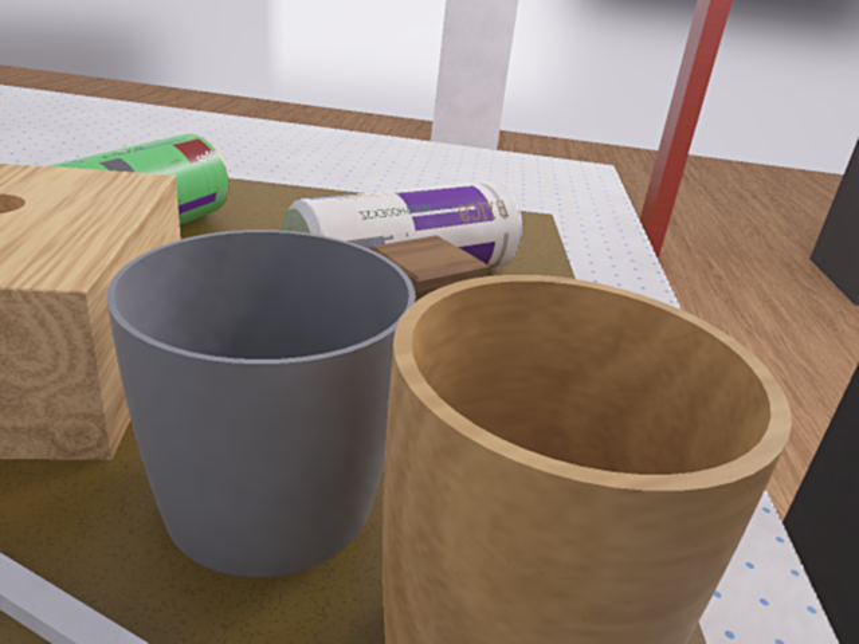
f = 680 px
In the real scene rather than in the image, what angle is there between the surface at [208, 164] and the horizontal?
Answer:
57°
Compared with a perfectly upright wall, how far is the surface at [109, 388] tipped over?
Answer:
0°
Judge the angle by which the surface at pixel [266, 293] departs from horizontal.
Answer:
87°
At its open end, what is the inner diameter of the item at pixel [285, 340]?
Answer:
8.2 cm
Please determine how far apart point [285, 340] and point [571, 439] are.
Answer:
11.2 cm
